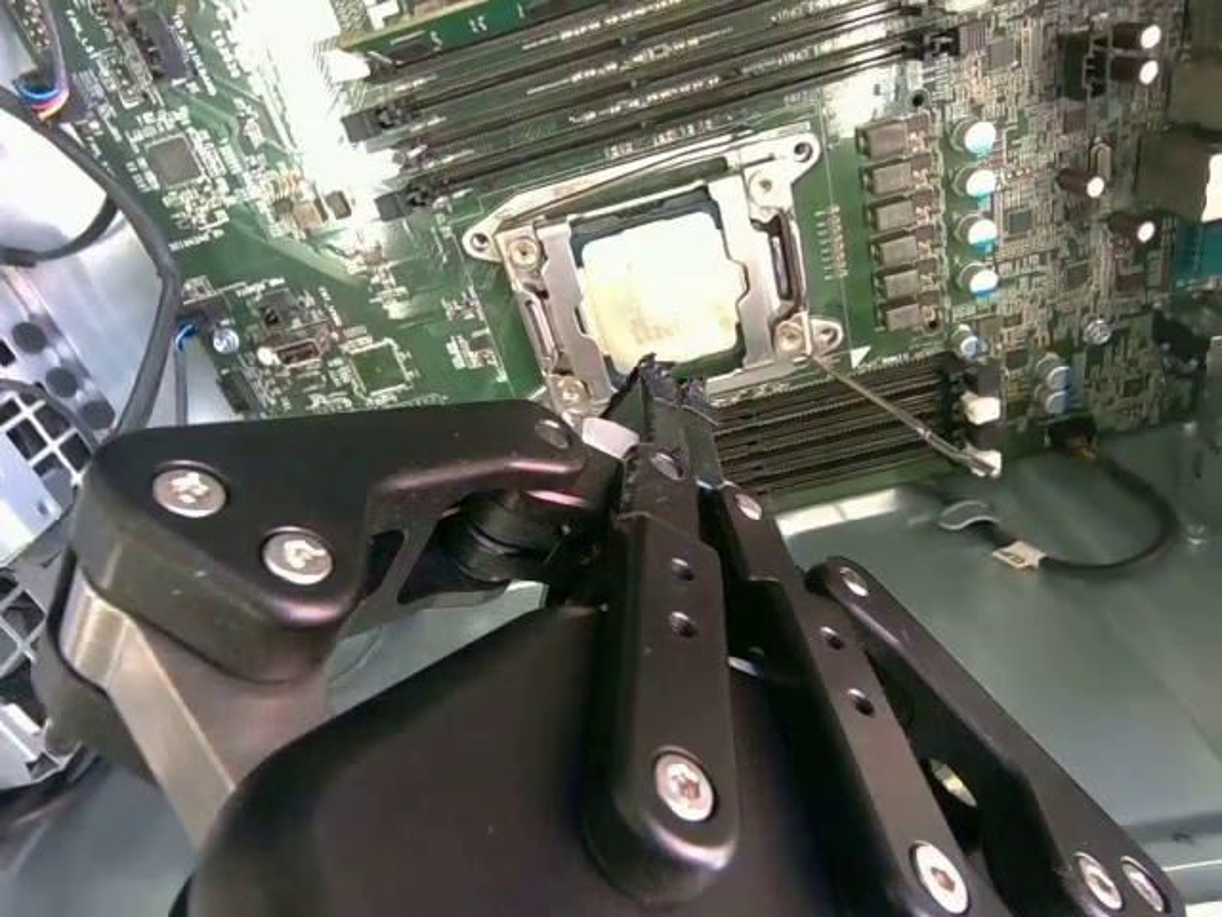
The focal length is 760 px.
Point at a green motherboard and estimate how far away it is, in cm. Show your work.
Position in the image: (422, 201)
Edges: (172, 247), (1173, 247)
Apparent span = 1173 - 172 = 1001 px
Actual span ≈ 29.4 cm
Distance = focal length × actual span / apparent span = 760 × 29.4 / 1001 = 22.3 cm
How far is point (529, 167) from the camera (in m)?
0.207
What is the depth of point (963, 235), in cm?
21.4
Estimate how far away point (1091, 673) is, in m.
0.190
